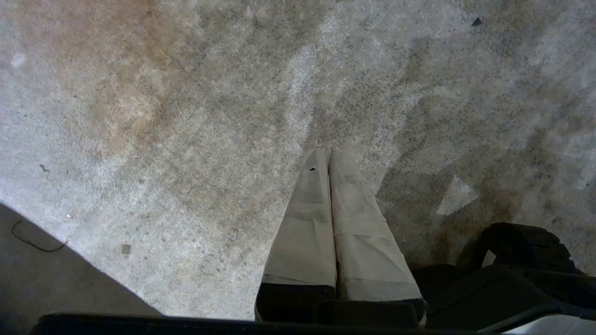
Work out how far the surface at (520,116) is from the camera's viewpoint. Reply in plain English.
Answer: Estimated at 44.8 cm.
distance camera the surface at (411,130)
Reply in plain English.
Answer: It's roughly 45.9 cm from the lens.
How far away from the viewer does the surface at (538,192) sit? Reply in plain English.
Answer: 48.0 cm.
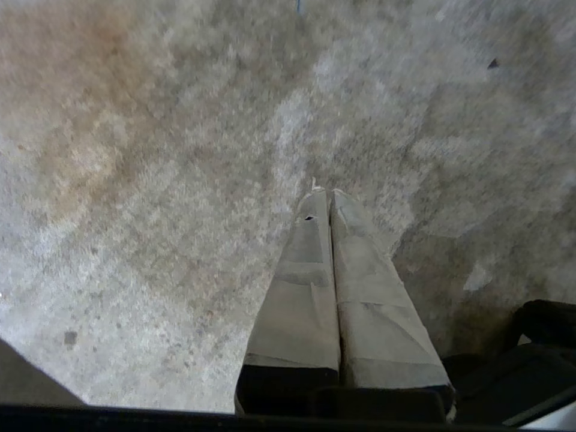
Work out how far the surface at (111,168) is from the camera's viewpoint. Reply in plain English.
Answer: Estimated at 49.8 cm.
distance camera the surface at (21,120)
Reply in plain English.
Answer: It's roughly 49.2 cm from the lens.
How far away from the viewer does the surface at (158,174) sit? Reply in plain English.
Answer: 49.7 cm.
